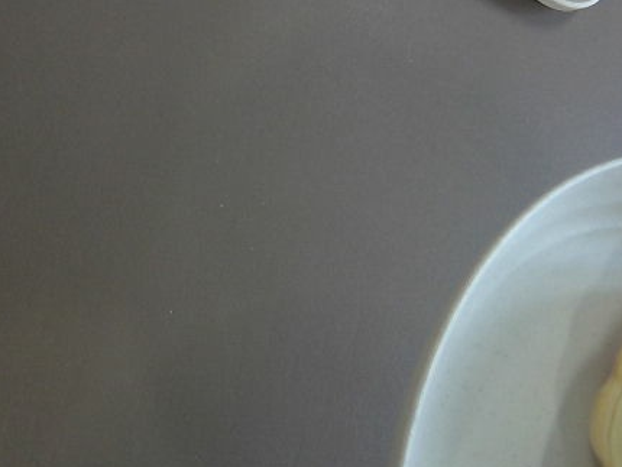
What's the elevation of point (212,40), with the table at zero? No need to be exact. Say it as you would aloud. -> zero centimetres
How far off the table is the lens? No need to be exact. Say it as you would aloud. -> twenty-five centimetres
